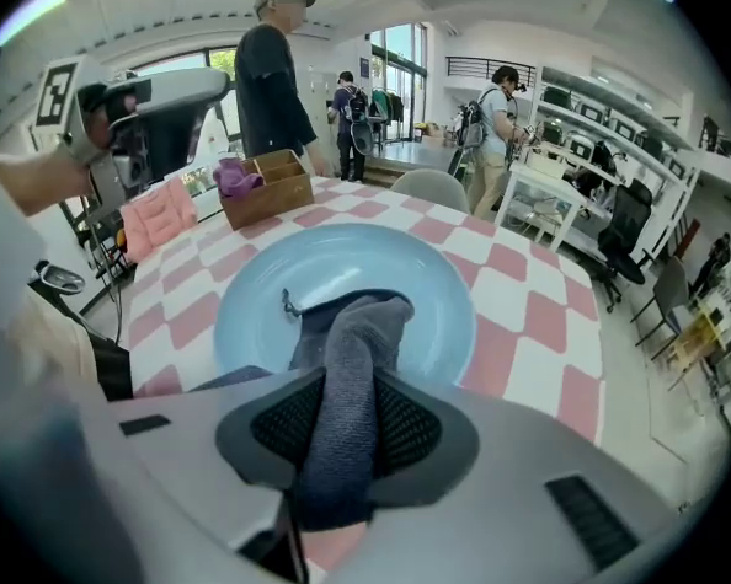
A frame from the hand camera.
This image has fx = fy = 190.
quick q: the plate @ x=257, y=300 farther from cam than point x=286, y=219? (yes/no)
no
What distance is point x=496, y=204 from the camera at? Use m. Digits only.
2.166
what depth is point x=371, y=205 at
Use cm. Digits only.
37.9
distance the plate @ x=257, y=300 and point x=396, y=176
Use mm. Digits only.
3238
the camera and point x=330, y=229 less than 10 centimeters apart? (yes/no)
no
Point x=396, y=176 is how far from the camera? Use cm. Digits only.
272.7
